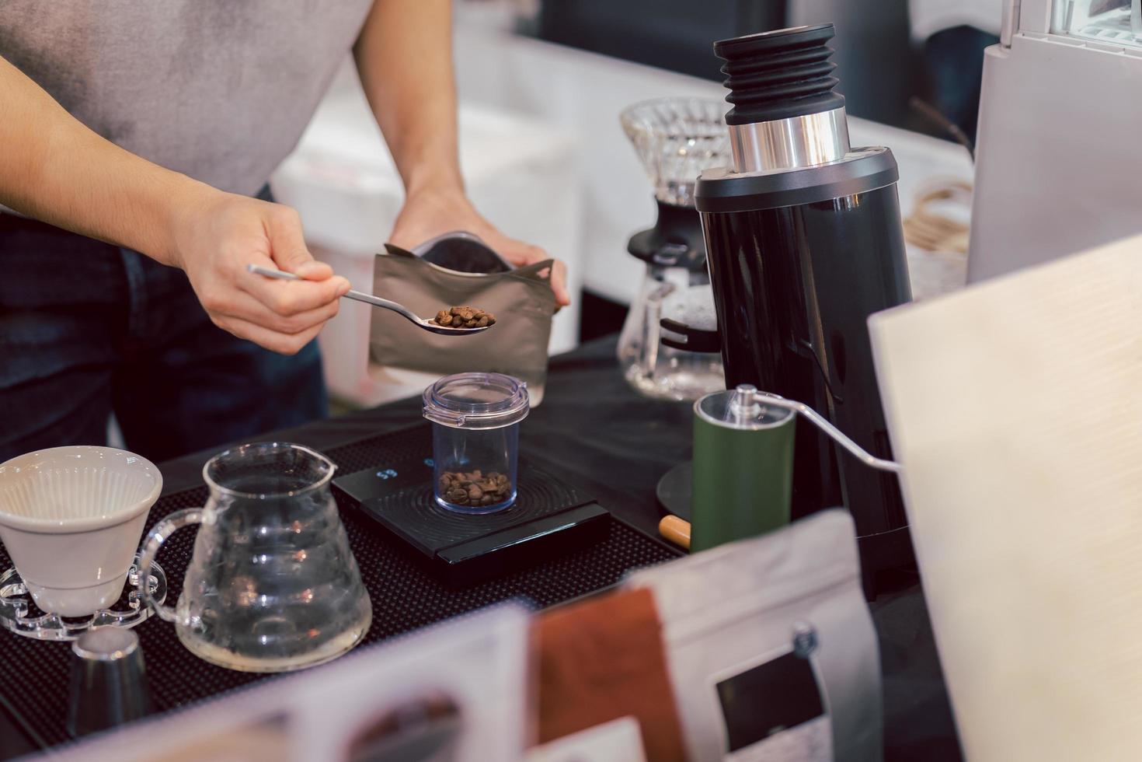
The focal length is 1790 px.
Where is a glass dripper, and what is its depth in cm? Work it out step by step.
Pixel: (673, 248)
Endpoints: (668, 396), (677, 99)
Size in the image = √((677 − 668)² + (396 − 99)²) = 297 px
Real size ≈ 21.0 cm
Distance from the camera = focal length × real size / size in the image = 1790 × 21.0 / 297 = 126.6 cm
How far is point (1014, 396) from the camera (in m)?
0.823
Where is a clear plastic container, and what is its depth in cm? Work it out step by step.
Pixel: (475, 440)
Endpoints: (473, 512), (478, 374)
Size in the image = √((478 − 473)² + (512 − 374)²) = 138 px
Real size ≈ 7.9 cm
Distance from the camera = focal length × real size / size in the image = 1790 × 7.9 / 138 = 102.5 cm
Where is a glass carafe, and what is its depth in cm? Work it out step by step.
Pixel: (265, 564)
Endpoints: (256, 445), (274, 671)
Size in the image = √((274 − 256)² + (671 − 445)²) = 227 px
Real size ≈ 11.3 cm
Distance from the camera = focal length × real size / size in the image = 1790 × 11.3 / 227 = 89.1 cm
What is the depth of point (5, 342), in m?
1.230
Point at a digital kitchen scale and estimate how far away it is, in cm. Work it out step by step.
Pixel: (475, 533)
Endpoints: (333, 484), (605, 536)
Size in the image = √((605 − 333)² + (536 − 484)²) = 277 px
Real size ≈ 15.6 cm
Distance from the camera = focal length × real size / size in the image = 1790 × 15.6 / 277 = 100.8 cm
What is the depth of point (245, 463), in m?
0.902
